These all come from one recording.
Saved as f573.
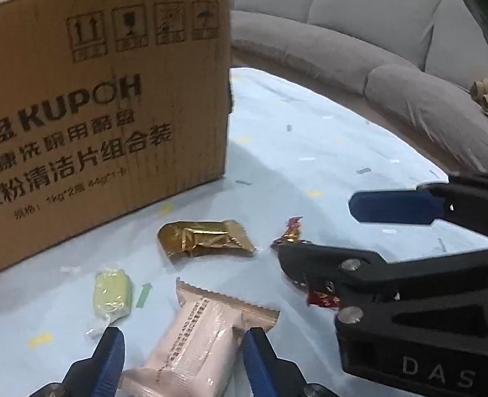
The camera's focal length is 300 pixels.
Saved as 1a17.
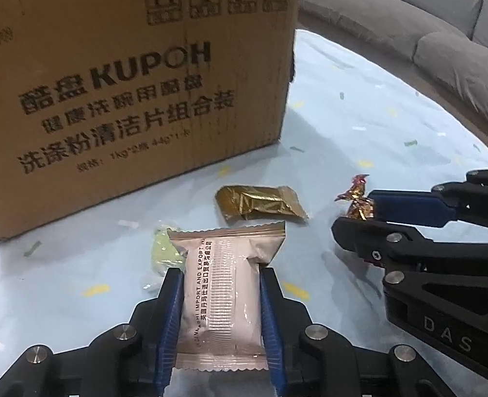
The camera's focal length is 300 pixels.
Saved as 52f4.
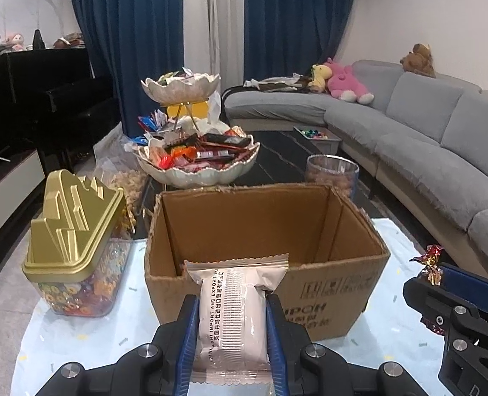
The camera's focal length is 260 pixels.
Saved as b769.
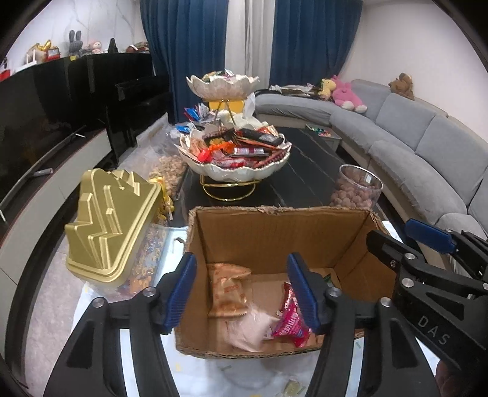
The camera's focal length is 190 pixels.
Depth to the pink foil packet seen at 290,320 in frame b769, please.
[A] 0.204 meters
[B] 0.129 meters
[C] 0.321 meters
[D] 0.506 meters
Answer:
[A] 0.204 meters
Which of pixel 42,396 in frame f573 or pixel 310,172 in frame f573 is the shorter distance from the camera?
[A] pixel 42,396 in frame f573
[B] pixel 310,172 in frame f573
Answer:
[A] pixel 42,396 in frame f573
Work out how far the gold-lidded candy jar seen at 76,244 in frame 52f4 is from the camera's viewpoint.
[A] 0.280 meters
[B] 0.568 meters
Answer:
[A] 0.280 meters
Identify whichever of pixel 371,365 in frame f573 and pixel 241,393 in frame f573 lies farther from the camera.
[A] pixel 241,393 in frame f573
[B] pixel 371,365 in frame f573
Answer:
[A] pixel 241,393 in frame f573
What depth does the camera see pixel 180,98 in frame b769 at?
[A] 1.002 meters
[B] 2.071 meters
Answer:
[B] 2.071 meters
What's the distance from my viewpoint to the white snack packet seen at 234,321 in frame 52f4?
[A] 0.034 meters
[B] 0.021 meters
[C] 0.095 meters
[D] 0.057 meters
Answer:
[C] 0.095 meters
